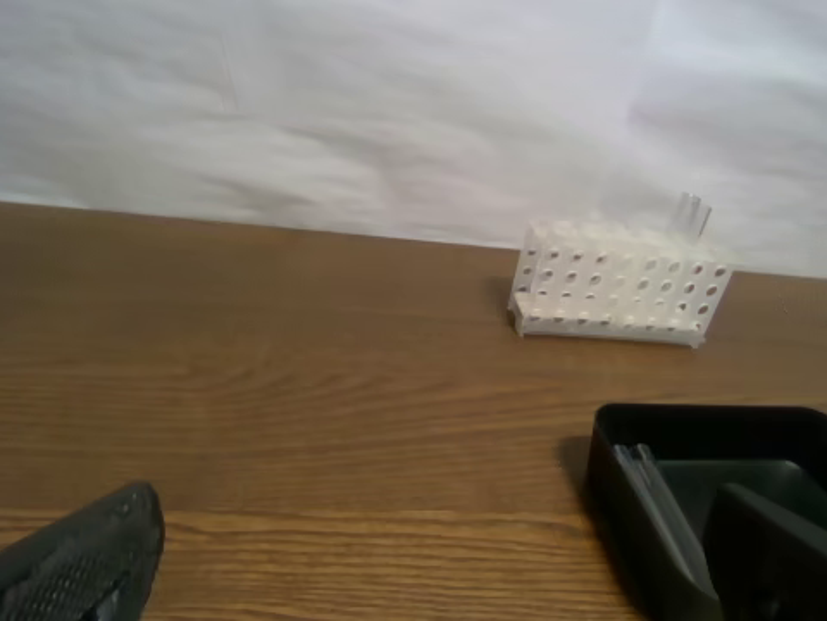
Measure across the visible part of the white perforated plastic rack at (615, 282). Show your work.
Actual span ≈ 18.9 cm
Opposite edges: (520, 258), (732, 273)
Span in pixels = √((732 - 520)² + (273 - 258)²) = 213 px
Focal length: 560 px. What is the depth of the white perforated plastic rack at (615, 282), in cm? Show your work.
Distance from the camera = focal length × actual span / span in pixels = 560 × 18.9 / 213 = 49.7 cm
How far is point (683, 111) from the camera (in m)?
0.61
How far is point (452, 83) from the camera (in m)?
0.57
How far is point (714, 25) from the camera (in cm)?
56.6
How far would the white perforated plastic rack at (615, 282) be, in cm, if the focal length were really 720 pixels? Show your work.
Distance from the camera = focal length × actual span / span in pixels = 720 × 18.9 / 213 = 63.9 cm
